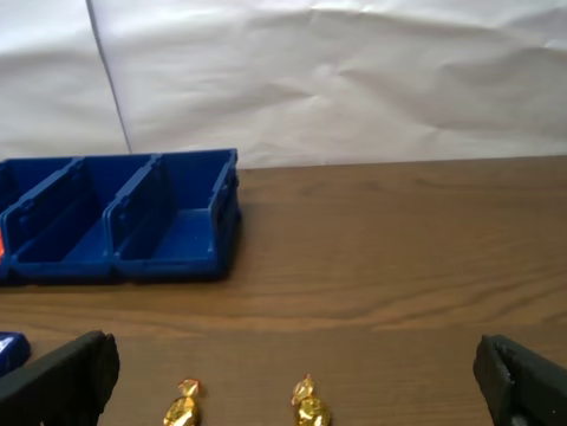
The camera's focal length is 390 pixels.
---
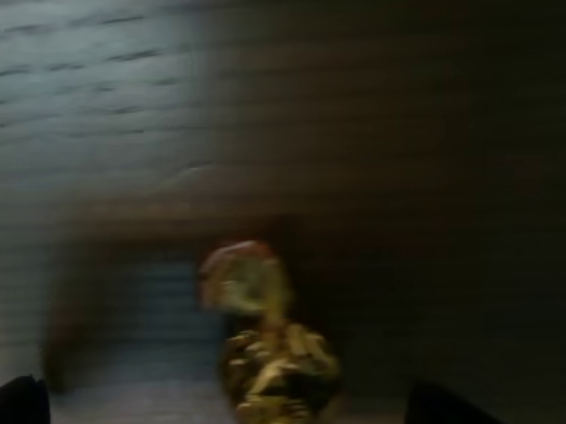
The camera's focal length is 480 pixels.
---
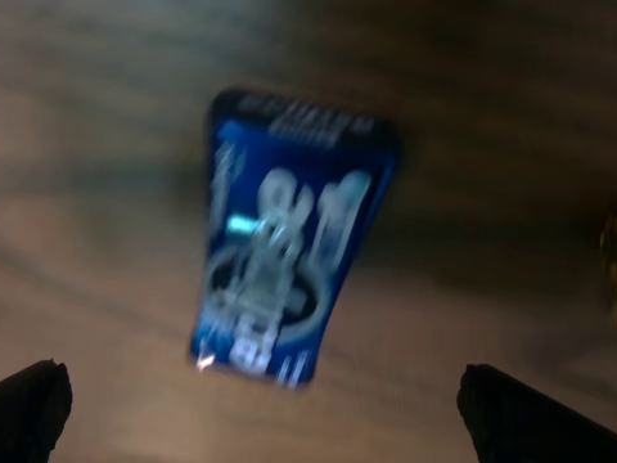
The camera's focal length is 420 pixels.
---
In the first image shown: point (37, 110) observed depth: 22.6 inches
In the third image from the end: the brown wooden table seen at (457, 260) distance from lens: 15.2 inches
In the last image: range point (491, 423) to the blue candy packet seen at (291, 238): 2.3 inches
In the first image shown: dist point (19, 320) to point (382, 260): 13.7 inches
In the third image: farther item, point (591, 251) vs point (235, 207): point (591, 251)
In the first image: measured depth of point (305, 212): 19.4 inches
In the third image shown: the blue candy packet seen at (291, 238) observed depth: 3.6 inches
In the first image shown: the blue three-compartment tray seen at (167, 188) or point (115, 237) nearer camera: point (115, 237)
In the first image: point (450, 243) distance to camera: 16.3 inches
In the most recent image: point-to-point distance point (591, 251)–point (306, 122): 3.3 inches
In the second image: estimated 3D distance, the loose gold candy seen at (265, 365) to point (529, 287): 2.1 inches
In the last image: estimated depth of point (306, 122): 3.5 inches
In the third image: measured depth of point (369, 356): 5.7 inches
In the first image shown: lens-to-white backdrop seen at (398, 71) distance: 20.1 inches
